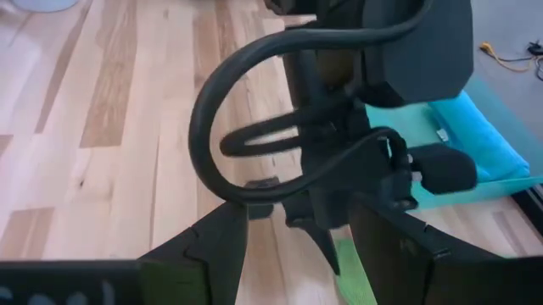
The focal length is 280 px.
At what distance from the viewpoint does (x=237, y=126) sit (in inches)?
14.41

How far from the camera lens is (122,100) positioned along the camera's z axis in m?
0.367

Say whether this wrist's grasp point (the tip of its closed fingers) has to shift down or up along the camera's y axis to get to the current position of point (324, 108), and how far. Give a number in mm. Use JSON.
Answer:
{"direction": "up", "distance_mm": 47}

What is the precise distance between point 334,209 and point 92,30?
49.2 centimetres

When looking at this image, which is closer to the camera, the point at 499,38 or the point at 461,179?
the point at 461,179

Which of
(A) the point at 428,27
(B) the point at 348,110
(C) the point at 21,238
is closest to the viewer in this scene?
(A) the point at 428,27

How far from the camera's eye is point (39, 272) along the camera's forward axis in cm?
3.4

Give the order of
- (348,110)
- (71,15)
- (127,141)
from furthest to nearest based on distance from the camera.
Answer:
(71,15)
(127,141)
(348,110)

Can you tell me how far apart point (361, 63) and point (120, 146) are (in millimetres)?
295

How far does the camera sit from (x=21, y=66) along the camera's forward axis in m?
0.378

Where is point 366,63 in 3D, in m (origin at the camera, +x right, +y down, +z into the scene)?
(0.046, -0.044, 0.133)

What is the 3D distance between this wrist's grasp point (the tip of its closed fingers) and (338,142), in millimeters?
80

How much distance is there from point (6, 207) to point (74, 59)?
23.5 cm

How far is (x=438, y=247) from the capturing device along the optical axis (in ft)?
0.203

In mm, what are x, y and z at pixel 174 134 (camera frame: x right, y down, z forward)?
(-123, -25, 346)

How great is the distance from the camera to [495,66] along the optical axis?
6.841 feet

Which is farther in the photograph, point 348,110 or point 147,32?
point 147,32

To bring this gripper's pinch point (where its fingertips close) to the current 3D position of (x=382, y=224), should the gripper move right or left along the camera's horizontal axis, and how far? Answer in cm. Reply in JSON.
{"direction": "right", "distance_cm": 2.1}

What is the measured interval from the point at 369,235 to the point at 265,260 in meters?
0.204

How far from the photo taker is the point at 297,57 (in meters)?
0.195

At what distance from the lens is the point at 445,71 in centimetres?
13.3

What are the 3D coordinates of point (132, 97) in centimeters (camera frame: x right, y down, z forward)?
(-18.9, -7.6, 37.1)

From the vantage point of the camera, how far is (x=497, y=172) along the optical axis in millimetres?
337

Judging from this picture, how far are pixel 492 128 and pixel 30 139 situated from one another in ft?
1.875

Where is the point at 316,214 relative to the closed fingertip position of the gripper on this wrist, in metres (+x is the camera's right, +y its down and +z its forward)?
(0.020, 0.023, 0.078)

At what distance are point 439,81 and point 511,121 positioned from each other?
13.04 inches

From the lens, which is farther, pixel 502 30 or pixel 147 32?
pixel 502 30
